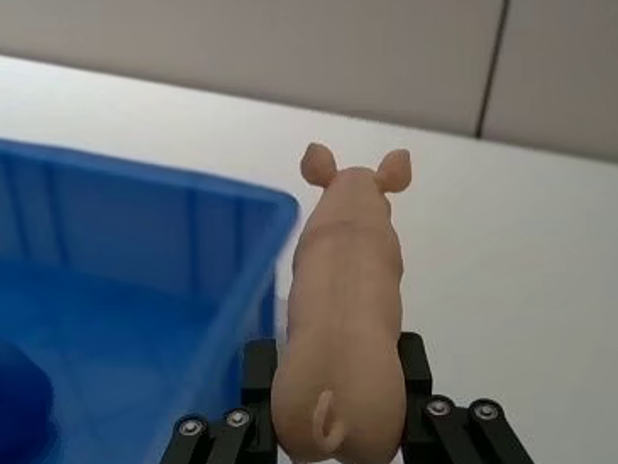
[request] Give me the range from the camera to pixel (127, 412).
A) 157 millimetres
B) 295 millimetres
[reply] B
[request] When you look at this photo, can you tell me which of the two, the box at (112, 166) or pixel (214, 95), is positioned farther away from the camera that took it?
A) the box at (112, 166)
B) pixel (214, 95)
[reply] B
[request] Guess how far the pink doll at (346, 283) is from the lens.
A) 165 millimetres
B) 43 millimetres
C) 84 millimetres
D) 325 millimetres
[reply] A
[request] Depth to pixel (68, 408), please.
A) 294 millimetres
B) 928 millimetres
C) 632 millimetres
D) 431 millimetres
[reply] A
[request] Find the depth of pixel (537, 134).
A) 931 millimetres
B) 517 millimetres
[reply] B
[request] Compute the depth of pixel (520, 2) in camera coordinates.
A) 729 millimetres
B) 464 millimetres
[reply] B
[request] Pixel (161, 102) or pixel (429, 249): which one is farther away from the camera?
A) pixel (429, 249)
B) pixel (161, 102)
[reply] B
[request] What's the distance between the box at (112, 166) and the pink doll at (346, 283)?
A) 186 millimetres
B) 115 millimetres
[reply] A
